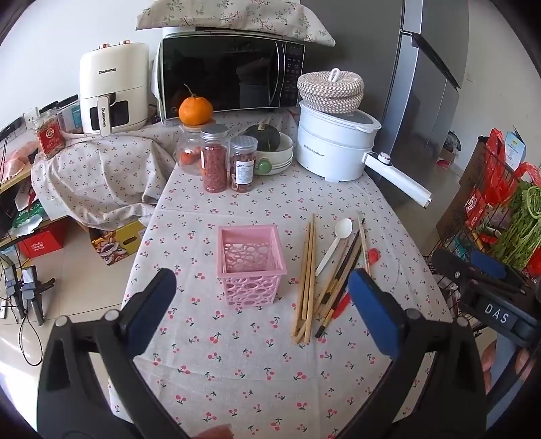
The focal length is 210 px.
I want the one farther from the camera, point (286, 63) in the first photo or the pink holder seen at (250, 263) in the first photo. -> Point (286, 63) in the first photo.
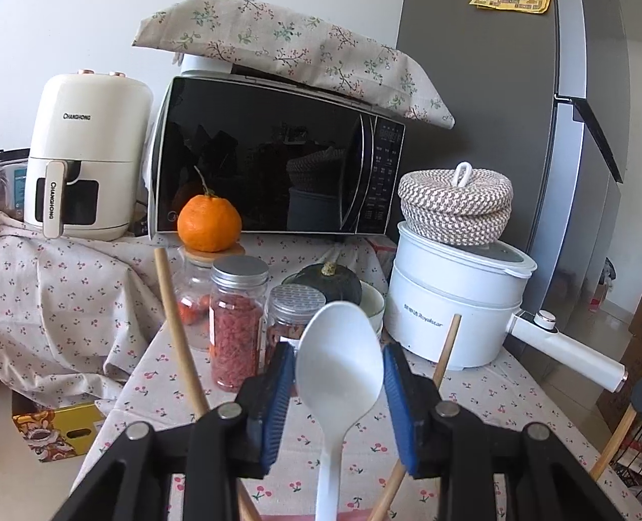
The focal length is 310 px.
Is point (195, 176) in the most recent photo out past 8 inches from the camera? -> Yes.
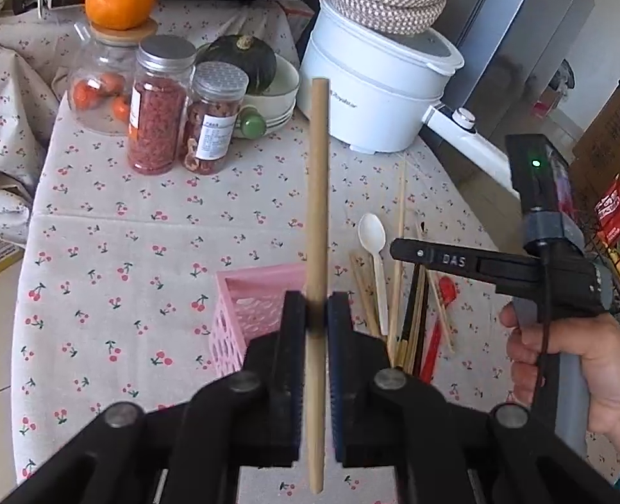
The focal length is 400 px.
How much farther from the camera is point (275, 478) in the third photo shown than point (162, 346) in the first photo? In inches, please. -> 2.0 inches.
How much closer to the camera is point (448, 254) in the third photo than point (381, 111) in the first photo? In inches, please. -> 12.2 inches.
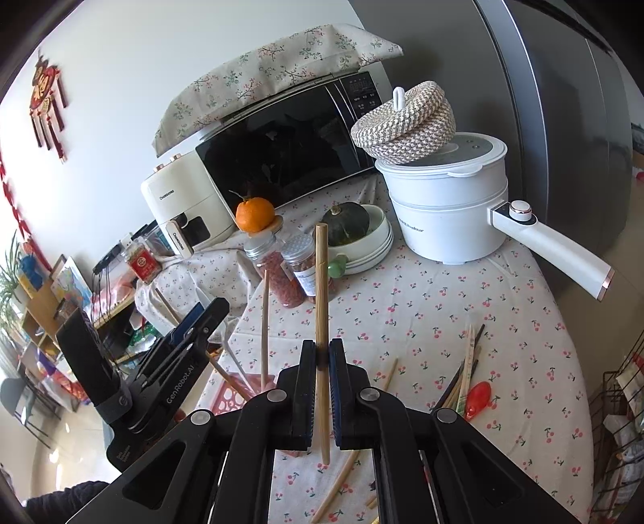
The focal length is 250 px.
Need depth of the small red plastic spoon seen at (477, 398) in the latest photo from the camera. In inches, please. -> 8.6 inches.
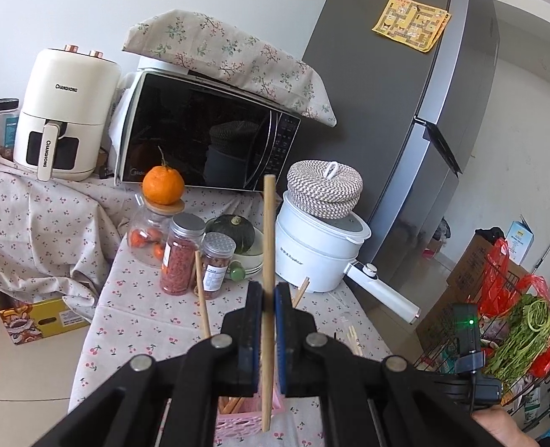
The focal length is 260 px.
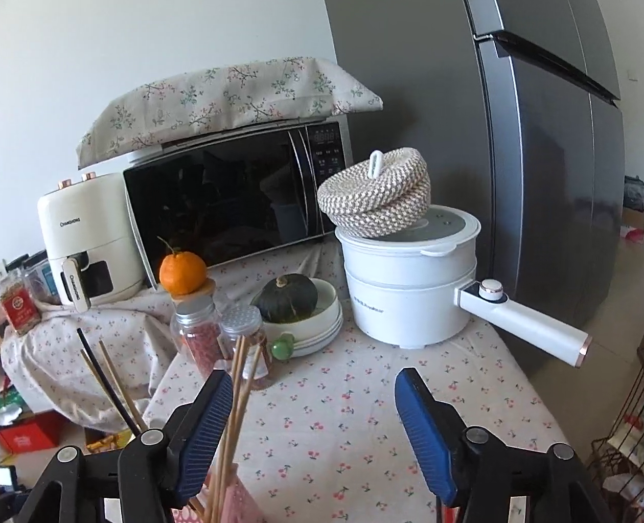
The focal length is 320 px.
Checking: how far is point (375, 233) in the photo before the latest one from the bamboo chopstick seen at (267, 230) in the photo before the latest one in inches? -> 25.7 inches.
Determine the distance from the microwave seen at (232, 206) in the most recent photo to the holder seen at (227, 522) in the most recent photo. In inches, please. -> 21.2 inches.
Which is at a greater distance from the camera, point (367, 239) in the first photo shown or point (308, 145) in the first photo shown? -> Point (308, 145) in the first photo shown.
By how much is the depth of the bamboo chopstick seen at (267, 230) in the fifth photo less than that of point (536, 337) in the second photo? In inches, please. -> 8.1 inches.
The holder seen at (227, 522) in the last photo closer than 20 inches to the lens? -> Yes.
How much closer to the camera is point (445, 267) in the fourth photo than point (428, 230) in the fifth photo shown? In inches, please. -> 28.4 inches.
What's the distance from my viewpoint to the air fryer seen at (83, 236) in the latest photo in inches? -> 20.8 inches.
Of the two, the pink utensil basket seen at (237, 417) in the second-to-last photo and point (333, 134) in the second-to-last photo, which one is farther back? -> Point (333, 134) in the second-to-last photo.
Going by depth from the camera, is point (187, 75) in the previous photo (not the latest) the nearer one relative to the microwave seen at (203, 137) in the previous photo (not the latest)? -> Yes.
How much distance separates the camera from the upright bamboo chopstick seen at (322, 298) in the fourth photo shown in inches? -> 4.9 inches.
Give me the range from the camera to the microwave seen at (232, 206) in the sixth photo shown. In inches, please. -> 23.5 inches.
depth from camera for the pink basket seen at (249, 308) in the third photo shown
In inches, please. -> 11.6 inches.
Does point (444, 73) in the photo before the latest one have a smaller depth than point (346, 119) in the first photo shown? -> No.
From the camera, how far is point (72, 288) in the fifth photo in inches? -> 19.0 inches.
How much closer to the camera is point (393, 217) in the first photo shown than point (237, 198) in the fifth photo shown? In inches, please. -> 12.3 inches.
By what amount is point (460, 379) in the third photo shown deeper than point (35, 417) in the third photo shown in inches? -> 6.0 inches.
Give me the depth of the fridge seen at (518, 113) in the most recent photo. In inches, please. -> 16.0 inches.
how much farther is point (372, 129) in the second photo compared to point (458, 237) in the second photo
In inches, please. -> 6.9 inches.
